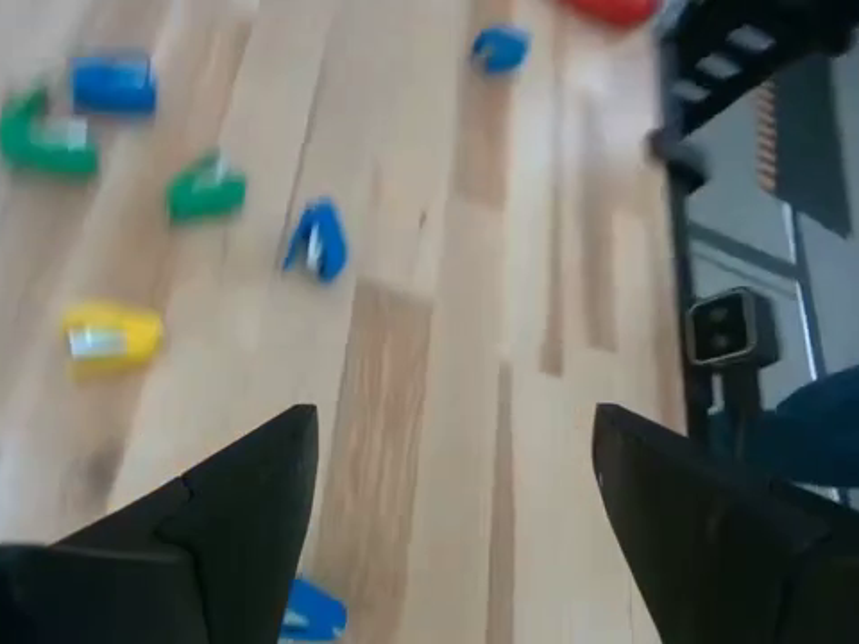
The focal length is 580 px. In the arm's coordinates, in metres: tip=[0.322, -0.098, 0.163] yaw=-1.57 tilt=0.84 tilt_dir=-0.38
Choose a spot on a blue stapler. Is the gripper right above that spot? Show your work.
Blue stapler: pixel (317, 238)
Going straight down, the gripper lands at: (279, 518)
Offset right in the picture ≈ 0.004 m
Offset up in the picture ≈ 0.134 m
Picture right, in the arm's axes = (cos(yaw), sin(yaw)) = (cos(-1.57), sin(-1.57)) = (0.001, -1.000)
Picture up, in the arm's axes = (-sin(yaw), cos(yaw)) = (1.000, 0.001)
Move = offset right × picture right + offset up × picture up = 0.004 × (0.001, -1.000) + 0.134 × (1.000, 0.001) = (0.134, -0.004) m
New position = tip + move = (0.322, -0.098) + (0.134, -0.004) = (0.456, -0.102) m
Length of the move = √(0.134² + (-0.004)²) = 0.134 m
Lined up (within 0.02 m)? 0.134 ≥ 0.02, so no
